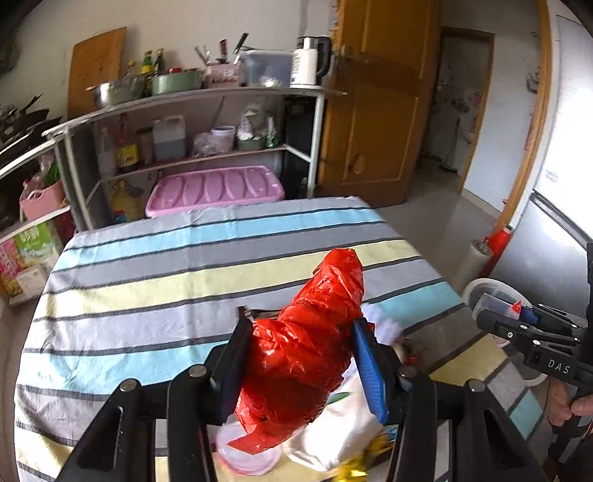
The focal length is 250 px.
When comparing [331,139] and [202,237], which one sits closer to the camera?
[202,237]

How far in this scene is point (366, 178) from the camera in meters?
1.39

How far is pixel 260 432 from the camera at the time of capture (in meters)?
0.08

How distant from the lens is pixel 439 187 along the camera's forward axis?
7.334ft

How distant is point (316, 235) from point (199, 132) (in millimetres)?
1069

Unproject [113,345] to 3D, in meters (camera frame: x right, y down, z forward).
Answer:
(-0.187, 0.100, 0.179)

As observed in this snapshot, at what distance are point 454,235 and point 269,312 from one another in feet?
5.47

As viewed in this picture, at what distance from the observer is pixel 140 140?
0.89 meters

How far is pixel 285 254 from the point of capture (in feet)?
1.05

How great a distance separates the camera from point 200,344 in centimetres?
20.1

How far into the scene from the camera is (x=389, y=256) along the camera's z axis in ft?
1.10

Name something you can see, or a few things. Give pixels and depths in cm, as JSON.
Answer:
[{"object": "crumpled red plastic bag", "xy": [308, 345], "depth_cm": 9.2}]

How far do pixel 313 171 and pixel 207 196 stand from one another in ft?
1.59

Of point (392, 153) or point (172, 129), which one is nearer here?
point (172, 129)

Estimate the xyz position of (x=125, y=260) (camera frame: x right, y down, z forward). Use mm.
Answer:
(-240, 22, 281)

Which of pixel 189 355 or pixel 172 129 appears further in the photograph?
pixel 172 129

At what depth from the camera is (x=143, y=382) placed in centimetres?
15.7

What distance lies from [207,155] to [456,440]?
3.996 ft
